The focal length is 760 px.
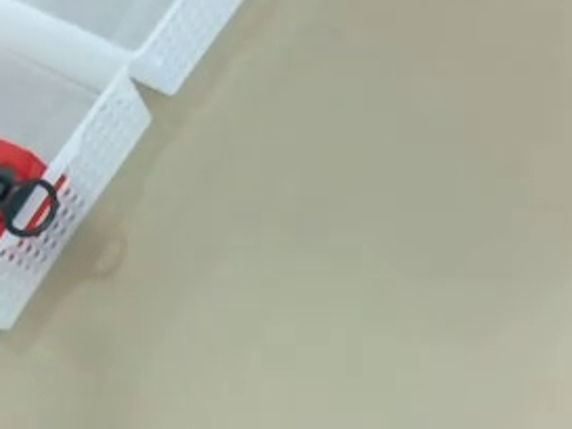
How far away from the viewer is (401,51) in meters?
0.535

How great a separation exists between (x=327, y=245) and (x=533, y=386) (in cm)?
15.8

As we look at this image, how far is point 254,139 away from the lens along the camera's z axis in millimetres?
536

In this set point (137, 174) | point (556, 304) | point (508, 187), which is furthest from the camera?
point (137, 174)

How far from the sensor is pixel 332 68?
1.781 ft

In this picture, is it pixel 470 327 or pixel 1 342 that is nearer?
pixel 470 327

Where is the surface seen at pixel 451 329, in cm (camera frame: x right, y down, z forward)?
(10.2, 6.9, 45.4)

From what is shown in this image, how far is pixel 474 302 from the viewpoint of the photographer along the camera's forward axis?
45.7 centimetres

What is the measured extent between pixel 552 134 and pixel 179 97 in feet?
0.889

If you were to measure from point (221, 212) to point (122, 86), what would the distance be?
109 millimetres

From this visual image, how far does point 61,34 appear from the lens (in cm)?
52.9

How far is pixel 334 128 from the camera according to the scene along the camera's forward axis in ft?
1.719

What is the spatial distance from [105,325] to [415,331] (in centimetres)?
21.0

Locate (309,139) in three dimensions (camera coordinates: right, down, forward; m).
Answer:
(0.016, -0.052, 0.525)

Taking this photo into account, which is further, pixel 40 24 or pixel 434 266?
pixel 40 24

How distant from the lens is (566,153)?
1.568 feet

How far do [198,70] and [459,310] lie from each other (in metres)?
0.267

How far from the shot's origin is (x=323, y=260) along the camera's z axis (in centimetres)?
49.0

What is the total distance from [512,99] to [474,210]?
8.5 centimetres

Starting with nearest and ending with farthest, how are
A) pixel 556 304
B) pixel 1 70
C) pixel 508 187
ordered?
1. pixel 556 304
2. pixel 508 187
3. pixel 1 70

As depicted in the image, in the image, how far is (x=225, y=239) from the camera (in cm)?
51.3

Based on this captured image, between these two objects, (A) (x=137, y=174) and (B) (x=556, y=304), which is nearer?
(B) (x=556, y=304)

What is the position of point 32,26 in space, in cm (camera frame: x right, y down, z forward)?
(-19.1, -14.6, 54.7)
